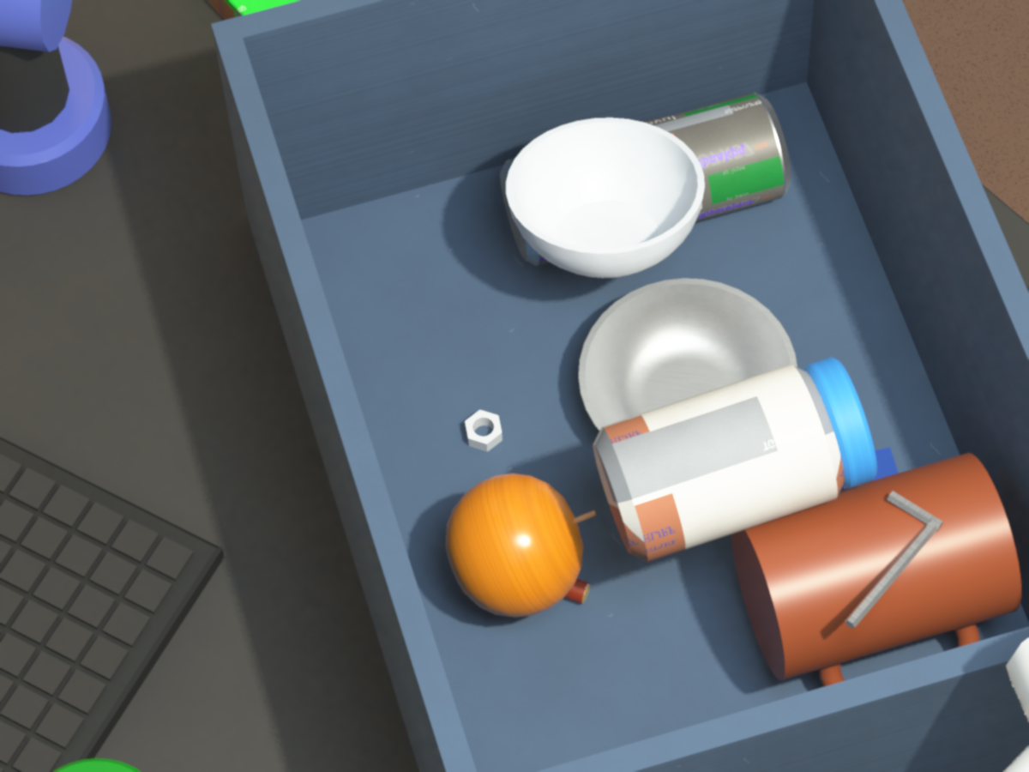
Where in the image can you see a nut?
[480,421]

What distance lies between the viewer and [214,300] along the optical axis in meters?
1.662

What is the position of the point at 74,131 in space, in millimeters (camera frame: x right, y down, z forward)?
(-216, -125, 1669)

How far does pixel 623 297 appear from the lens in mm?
1621

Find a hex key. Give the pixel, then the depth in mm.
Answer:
(902, 558), 1472 mm

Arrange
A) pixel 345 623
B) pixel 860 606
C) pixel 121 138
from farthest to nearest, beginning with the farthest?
pixel 121 138 > pixel 345 623 > pixel 860 606

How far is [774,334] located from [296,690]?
0.282m

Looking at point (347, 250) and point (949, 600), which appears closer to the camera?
point (949, 600)

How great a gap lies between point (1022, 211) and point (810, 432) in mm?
1273

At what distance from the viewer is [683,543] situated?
1.476 m

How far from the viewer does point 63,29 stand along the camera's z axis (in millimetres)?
1611

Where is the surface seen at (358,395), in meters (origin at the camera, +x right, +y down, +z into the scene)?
(-0.075, 0.005, 1.632)

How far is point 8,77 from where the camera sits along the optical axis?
1626 millimetres

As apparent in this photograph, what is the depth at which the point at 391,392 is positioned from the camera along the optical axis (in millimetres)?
1632

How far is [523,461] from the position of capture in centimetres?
161.3

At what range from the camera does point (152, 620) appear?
156.7cm

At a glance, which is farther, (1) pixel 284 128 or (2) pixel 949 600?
(1) pixel 284 128

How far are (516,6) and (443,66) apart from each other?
0.050 metres

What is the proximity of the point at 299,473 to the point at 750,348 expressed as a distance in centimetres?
22.3
